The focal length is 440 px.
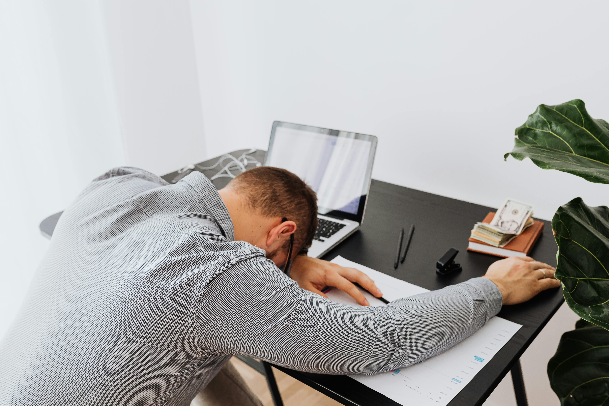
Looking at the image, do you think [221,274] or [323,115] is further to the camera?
[323,115]

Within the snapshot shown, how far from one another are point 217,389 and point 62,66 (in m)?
1.49

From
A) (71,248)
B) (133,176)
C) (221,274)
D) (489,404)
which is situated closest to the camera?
(221,274)

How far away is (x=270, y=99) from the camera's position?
2020 mm

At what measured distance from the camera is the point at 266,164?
1573 millimetres

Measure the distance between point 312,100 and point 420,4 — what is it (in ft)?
1.92

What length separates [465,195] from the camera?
155cm

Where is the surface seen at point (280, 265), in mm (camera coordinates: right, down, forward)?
(-57, 149, 1058)

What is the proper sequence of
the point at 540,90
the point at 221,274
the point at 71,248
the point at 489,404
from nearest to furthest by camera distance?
1. the point at 221,274
2. the point at 71,248
3. the point at 540,90
4. the point at 489,404

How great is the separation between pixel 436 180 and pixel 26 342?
1306 mm

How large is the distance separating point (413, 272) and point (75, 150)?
163 cm

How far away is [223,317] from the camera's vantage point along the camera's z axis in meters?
0.69

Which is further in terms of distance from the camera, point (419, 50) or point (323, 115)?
point (323, 115)

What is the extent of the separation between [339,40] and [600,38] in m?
0.85

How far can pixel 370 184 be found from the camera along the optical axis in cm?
167

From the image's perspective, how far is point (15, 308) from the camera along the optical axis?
1970 millimetres

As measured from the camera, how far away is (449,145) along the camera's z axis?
1527 mm

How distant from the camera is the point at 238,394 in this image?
4.35 feet

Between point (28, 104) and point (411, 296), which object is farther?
point (28, 104)

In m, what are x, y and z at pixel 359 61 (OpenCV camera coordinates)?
(0.21, -0.53, 1.66)

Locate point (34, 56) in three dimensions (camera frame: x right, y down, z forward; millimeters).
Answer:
(-1097, -594, 1797)

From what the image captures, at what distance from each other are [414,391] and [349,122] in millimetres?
1200

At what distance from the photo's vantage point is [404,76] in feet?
5.11
